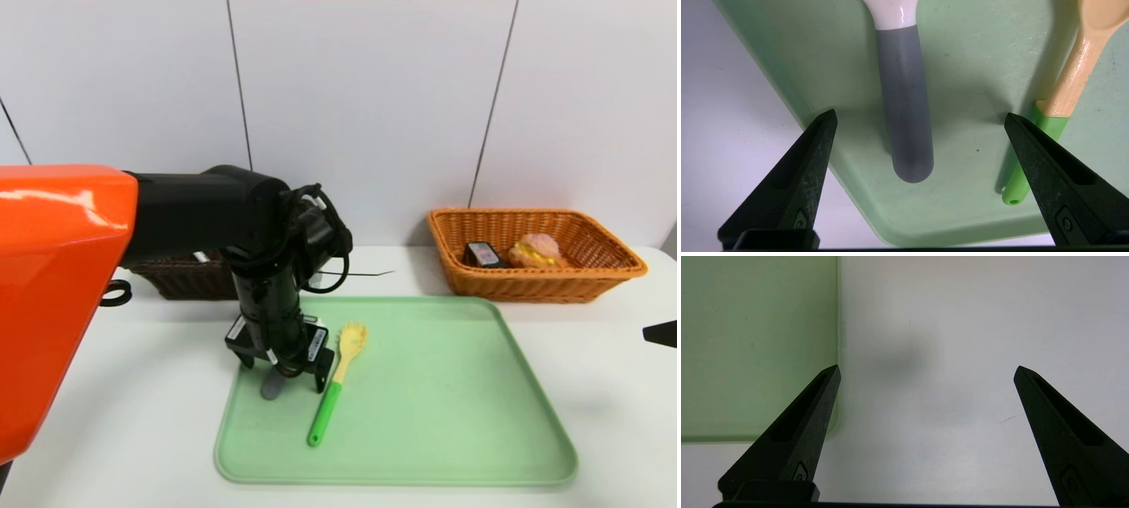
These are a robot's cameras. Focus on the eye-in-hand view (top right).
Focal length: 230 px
How far into the scene is the peeler @ (905, 104), counting from the camera?
a. 171mm
b. 106mm
c. 66mm
d. 41mm
=> b
How far into the scene is pixel (1128, 79), counting from the camera?
a. 192mm
b. 114mm
c. 67mm
d. 40mm
=> b
How far into the scene is pixel (919, 161), counting from the camera?
a. 42mm
b. 72mm
c. 210mm
d. 123mm
=> d
How far into the scene is pixel (1111, 146), counting from the camera?
a. 459mm
b. 137mm
c. 841mm
d. 251mm
=> b
How far into the scene is pixel (1107, 76), counting from the camera?
a. 248mm
b. 113mm
c. 51mm
=> b
How far into the scene is pixel (807, 38), counting from the camera?
a. 460mm
b. 107mm
c. 222mm
=> b
how far away is pixel (1058, 12) from the camera in this shot
a. 98mm
b. 52mm
c. 28mm
d. 184mm
=> a
